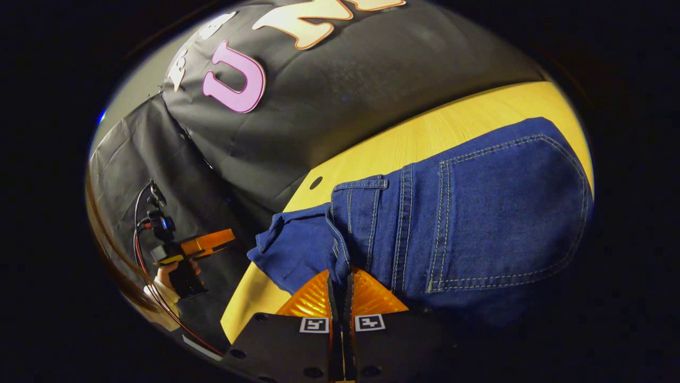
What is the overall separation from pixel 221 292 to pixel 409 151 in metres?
0.751

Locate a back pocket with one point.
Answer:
(504, 213)

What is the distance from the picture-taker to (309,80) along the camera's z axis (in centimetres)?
35.5

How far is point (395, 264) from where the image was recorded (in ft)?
0.373

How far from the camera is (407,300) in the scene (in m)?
0.091

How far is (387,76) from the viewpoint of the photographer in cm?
29.8

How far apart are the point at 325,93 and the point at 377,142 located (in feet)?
0.671

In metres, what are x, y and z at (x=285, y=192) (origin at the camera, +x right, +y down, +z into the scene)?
(-0.247, -0.018, 0.756)

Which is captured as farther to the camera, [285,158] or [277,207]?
[277,207]

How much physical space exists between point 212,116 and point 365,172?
653mm

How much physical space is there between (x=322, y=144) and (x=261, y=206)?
21.28 inches

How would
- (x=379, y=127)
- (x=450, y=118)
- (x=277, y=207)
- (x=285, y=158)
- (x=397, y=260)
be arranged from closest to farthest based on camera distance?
1. (x=397, y=260)
2. (x=450, y=118)
3. (x=379, y=127)
4. (x=285, y=158)
5. (x=277, y=207)

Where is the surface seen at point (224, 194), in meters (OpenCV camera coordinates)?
(-0.571, -0.008, 0.723)

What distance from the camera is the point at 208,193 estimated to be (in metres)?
0.657

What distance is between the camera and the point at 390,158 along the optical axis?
0.298 metres

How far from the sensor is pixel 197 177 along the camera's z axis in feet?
1.937

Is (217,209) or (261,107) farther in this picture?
(217,209)

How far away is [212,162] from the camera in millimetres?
606
